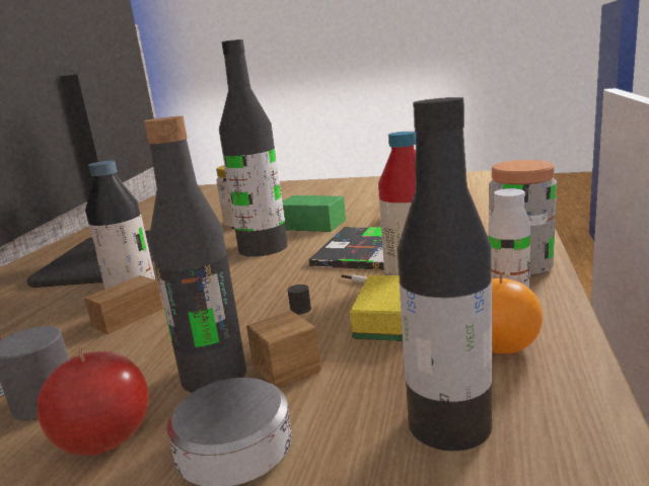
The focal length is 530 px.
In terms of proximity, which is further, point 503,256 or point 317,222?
point 317,222

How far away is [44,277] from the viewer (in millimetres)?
765

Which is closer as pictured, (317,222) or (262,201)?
(262,201)

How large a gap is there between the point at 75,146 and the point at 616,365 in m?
0.724

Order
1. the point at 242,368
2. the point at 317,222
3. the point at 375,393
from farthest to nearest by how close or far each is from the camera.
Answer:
the point at 317,222
the point at 242,368
the point at 375,393

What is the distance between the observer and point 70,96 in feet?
2.458

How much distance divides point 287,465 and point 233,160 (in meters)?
0.475

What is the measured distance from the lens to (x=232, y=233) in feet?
3.003

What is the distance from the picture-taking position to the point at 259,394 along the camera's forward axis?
1.281 feet

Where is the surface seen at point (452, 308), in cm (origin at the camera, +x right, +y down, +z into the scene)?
(7.9, 4.0, 32.9)

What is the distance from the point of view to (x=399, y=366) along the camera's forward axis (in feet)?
1.545

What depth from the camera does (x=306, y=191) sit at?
1.158 metres

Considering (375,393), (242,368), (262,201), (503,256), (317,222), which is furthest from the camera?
(317,222)

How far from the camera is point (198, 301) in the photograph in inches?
17.08

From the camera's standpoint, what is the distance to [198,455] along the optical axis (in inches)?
13.47

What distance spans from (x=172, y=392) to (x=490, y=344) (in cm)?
27.6

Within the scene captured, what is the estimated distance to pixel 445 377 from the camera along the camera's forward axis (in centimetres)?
34.6

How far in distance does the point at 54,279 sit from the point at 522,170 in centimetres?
63.6

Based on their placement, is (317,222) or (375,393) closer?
(375,393)

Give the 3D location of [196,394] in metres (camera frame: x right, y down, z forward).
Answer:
(-0.096, 0.113, 0.399)

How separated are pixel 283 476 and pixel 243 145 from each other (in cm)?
48.4

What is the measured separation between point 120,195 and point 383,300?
1.132 feet

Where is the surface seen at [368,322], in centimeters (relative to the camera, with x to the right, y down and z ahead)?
(4.2, 7.6, 51.3)
